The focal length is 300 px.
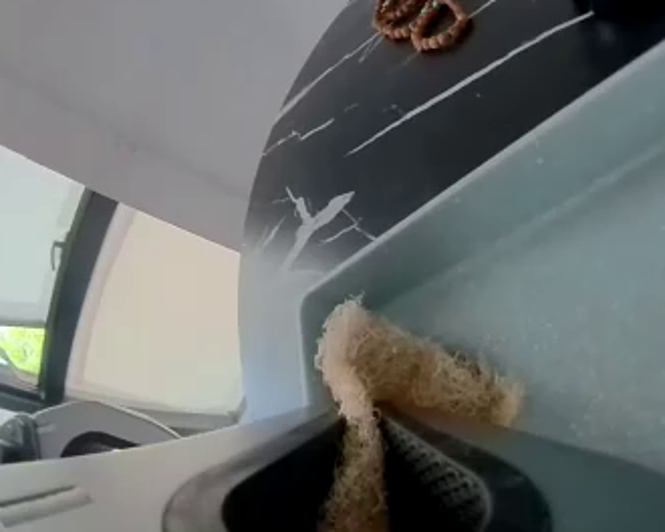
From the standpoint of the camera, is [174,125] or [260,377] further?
[174,125]

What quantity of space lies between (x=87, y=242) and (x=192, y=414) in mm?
956

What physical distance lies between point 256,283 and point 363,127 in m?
0.151

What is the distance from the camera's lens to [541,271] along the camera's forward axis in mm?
93

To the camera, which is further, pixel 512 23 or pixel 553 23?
pixel 512 23

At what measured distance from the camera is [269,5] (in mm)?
495

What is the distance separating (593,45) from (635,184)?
0.285 ft

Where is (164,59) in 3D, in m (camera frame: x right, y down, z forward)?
(-0.320, -0.378, 0.465)

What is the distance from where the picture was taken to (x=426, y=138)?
16.2 centimetres

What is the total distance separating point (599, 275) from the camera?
0.256ft

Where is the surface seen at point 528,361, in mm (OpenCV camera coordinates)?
(65, 33, 88)

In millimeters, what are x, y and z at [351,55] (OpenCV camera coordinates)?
(17, -222, 280)

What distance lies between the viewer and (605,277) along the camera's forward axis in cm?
7.6

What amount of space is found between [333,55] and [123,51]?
0.417 meters

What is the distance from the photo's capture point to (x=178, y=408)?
4.197 ft

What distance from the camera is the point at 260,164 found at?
1.147 feet

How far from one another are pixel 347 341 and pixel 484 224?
6.6 cm

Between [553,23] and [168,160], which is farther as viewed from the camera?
[168,160]

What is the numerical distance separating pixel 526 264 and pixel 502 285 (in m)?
0.012

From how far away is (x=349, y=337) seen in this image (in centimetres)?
11.0

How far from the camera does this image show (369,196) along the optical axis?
181mm

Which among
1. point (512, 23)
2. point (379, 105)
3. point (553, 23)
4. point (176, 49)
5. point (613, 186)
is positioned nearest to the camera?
point (613, 186)

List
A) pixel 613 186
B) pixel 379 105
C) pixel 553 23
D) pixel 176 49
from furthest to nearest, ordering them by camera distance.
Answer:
pixel 176 49 → pixel 379 105 → pixel 553 23 → pixel 613 186
